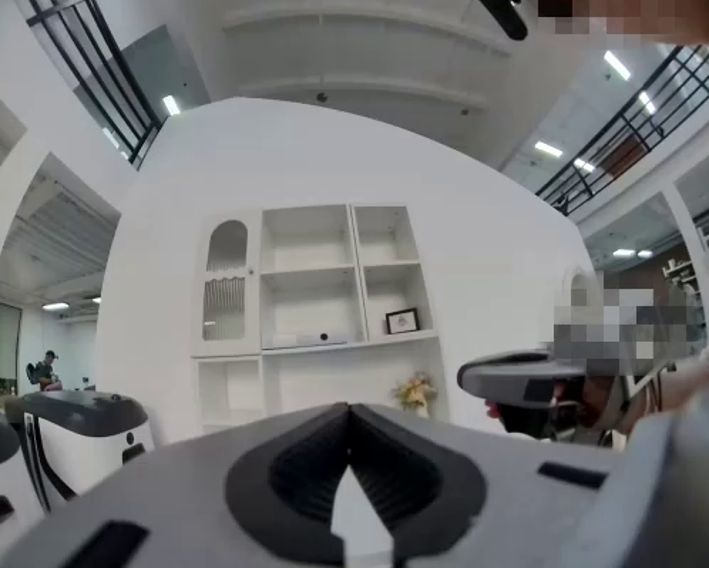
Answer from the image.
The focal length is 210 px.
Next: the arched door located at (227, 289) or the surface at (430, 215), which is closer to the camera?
arched door located at (227, 289)

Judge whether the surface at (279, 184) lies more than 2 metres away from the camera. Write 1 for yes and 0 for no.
0

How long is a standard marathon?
About 42.2 kilometres

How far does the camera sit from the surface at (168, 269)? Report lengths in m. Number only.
1.03

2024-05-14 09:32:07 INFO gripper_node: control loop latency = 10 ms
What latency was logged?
The logged control loop latency was 10 ms.

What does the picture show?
A wide-angle view past a gripper shows a white shelving unit against a white wall, with a framed picture and flowers on it, in a large room with railings above.

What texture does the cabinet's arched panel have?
Vertical ribs or flutes

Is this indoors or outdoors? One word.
Indoors

